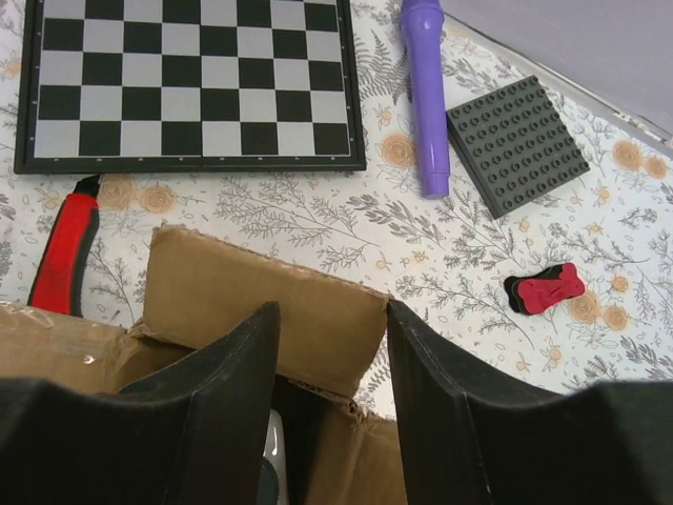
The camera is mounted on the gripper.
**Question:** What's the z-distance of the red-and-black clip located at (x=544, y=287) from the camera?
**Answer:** around 16.5 inches

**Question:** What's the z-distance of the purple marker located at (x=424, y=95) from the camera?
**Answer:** around 17.0 inches

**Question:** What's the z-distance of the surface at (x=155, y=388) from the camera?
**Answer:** around 2.9 inches

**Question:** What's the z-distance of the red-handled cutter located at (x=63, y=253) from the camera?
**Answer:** around 13.8 inches

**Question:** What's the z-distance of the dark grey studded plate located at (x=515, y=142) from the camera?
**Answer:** around 17.6 inches

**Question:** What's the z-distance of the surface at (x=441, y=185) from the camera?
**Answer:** around 16.4 inches

